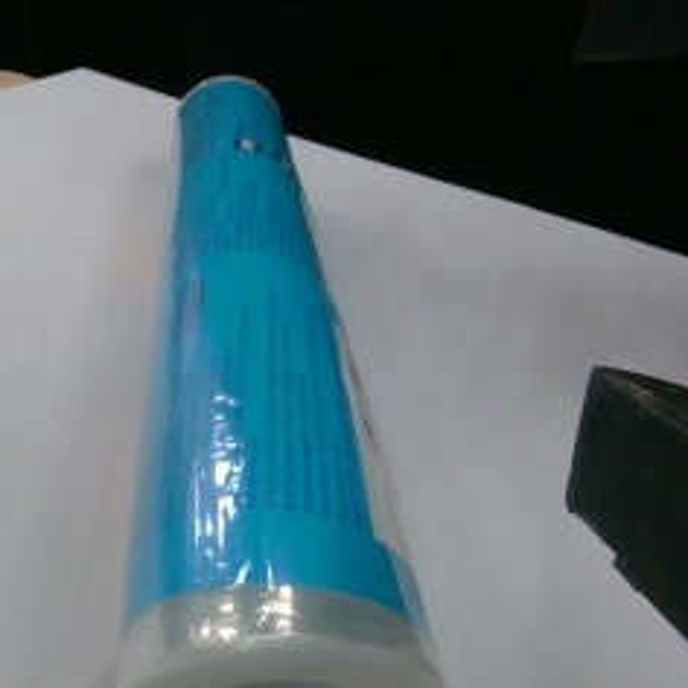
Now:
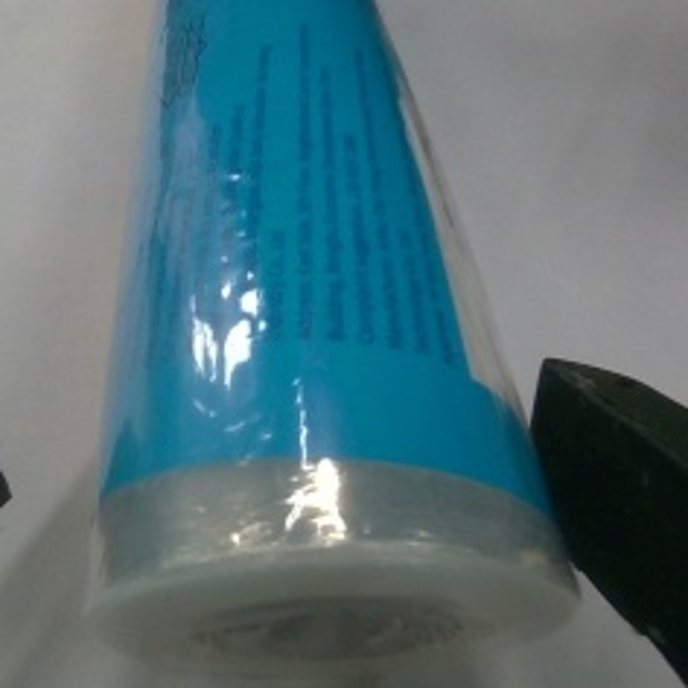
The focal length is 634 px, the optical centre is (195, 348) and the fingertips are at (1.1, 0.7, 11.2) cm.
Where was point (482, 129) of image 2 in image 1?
[407, 346]
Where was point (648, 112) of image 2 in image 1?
[531, 338]
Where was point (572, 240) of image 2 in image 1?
[475, 436]
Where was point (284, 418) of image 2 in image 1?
[257, 560]
